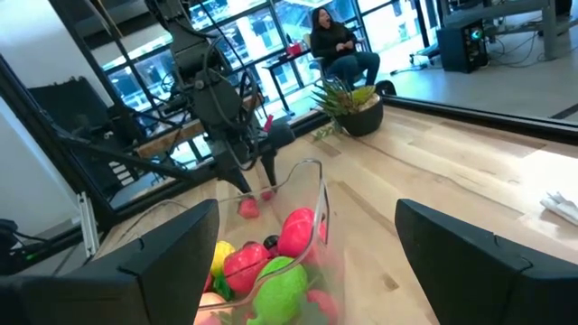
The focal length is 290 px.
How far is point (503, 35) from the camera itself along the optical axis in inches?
136.31

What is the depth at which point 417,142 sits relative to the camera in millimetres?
492

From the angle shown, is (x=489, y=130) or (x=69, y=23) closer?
(x=489, y=130)

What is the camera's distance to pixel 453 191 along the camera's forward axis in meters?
0.351

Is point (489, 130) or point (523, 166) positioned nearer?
point (523, 166)

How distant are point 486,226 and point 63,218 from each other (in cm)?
439.4

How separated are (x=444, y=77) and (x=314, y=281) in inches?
145.57

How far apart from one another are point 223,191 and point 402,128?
38.4 cm

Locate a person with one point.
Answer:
[339,47]

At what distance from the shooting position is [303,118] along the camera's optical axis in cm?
81.0

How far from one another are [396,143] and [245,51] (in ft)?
11.589

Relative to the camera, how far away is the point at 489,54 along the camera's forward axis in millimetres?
3209

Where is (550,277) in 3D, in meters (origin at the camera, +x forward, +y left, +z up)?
(0.058, -0.052, -0.023)

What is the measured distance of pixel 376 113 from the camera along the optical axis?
0.579 metres

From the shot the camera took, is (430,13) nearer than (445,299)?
No

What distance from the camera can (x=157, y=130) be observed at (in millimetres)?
1907

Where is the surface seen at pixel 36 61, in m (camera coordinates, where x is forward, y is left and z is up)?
(3.483, 2.996, 1.200)

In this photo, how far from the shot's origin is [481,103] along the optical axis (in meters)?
2.365
